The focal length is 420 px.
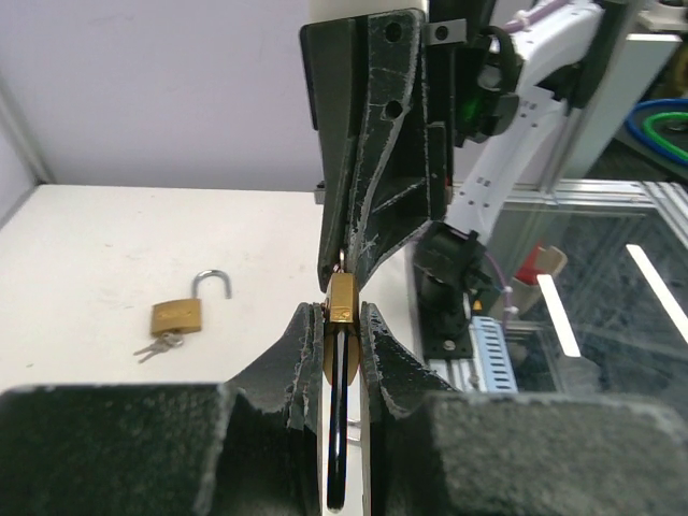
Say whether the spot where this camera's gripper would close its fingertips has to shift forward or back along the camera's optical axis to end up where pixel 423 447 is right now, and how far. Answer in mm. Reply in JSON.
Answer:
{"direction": "back", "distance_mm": 103}

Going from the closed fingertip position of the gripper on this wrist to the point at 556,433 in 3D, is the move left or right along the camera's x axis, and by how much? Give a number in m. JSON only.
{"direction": "right", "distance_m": 0.016}

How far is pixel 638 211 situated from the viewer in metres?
0.815

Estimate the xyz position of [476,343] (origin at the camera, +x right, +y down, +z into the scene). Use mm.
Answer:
(186, 114, 591)

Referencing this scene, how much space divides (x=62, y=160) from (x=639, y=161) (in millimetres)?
1253

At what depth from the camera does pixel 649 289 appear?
67.9 cm

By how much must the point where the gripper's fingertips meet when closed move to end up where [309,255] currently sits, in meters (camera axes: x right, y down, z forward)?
(-0.059, -0.030, 0.549)

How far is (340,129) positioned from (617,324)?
625 mm

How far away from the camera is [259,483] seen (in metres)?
0.056

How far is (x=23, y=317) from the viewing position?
0.599m

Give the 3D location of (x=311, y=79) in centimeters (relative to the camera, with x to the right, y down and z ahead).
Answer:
(-1.6, -8.8, 20.1)

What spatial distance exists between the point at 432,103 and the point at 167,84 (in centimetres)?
65.6

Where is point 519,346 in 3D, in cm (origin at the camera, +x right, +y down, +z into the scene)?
(24.9, 12.0, 59.7)

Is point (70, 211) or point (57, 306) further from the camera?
point (70, 211)

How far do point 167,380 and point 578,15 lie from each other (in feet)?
2.017

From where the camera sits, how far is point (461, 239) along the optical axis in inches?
20.54

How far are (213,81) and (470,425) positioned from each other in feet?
2.571

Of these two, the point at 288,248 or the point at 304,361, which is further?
the point at 288,248

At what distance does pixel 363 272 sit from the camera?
175 millimetres

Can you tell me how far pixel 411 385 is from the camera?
3.04 inches

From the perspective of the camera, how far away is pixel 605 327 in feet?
2.057

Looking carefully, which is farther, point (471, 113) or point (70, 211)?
point (70, 211)

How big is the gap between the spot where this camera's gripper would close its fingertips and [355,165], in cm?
6.9

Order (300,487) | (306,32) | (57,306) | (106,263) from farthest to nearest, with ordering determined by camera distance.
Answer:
1. (106,263)
2. (57,306)
3. (306,32)
4. (300,487)

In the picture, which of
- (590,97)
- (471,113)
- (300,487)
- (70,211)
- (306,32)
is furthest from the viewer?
(70,211)

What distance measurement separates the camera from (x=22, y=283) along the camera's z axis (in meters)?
0.643

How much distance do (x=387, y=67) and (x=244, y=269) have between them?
532 millimetres
